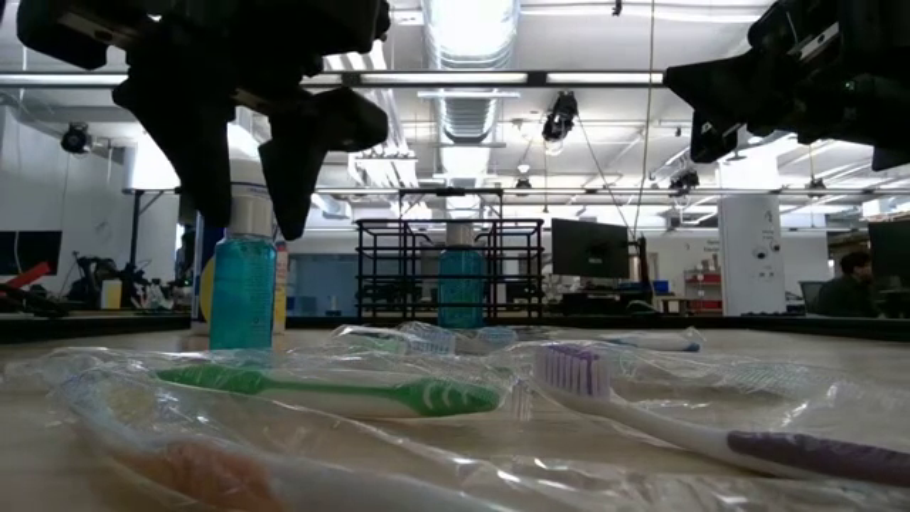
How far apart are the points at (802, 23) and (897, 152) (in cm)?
13.5
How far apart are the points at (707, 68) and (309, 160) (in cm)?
32.7
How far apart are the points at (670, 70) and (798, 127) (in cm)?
11.7
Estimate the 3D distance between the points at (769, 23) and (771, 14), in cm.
0.7
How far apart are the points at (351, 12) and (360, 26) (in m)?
0.009
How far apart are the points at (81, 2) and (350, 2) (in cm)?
11.0
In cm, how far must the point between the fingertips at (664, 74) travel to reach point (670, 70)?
0.6
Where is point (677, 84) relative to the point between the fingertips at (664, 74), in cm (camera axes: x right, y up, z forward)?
0.9, -1.0, -0.4
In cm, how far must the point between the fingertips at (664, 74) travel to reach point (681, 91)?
2.0
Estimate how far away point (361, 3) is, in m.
0.235
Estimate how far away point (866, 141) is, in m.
0.393
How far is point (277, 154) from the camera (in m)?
0.278
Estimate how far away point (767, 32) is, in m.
0.409
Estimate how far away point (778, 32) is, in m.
0.397
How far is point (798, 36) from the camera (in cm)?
37.8
